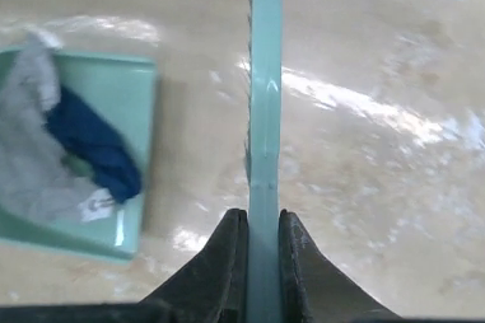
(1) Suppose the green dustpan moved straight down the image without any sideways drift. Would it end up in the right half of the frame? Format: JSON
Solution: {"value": "no"}
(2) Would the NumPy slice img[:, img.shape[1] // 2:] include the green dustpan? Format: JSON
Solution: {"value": "no"}
